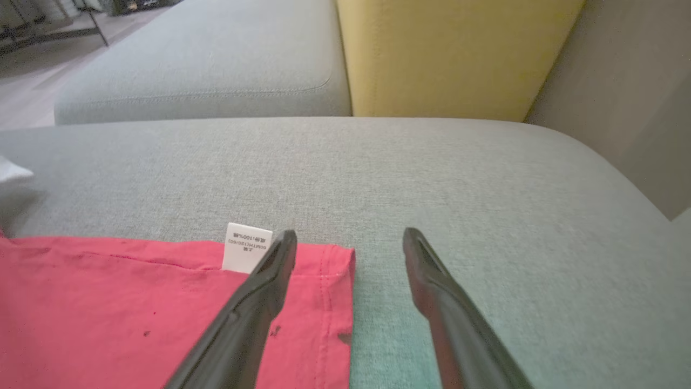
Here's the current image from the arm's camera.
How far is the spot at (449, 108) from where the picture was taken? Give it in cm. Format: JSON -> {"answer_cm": 43.4}
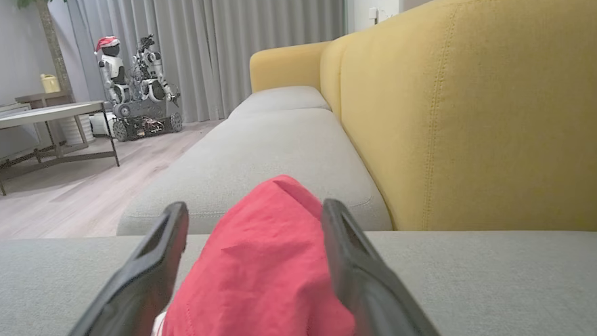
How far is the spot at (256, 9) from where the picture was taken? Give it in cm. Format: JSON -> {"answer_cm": 350.0}
